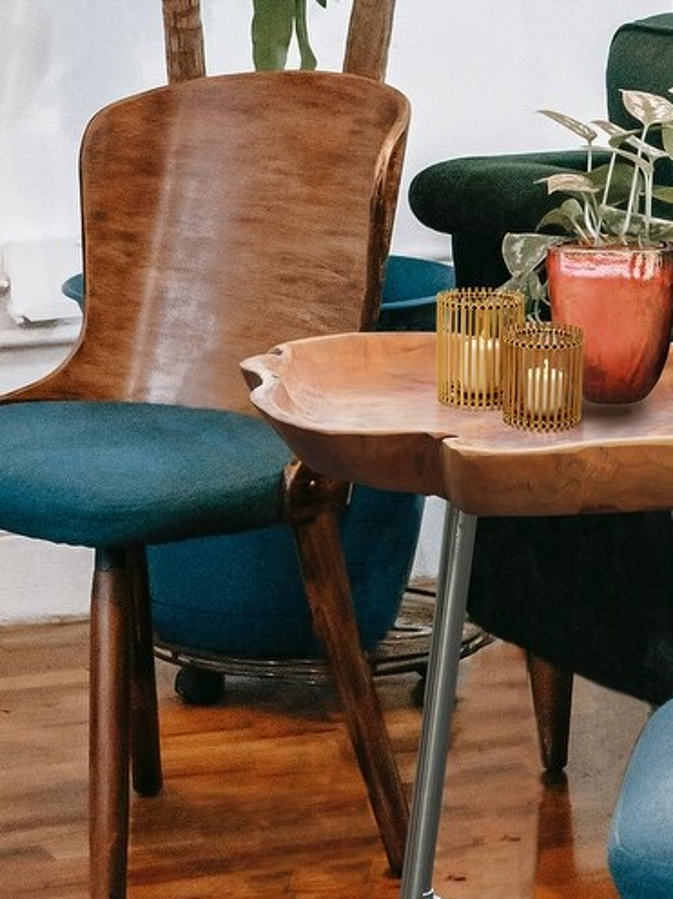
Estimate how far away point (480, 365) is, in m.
3.255
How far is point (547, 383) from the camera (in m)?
3.185
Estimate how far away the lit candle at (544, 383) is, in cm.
318.2
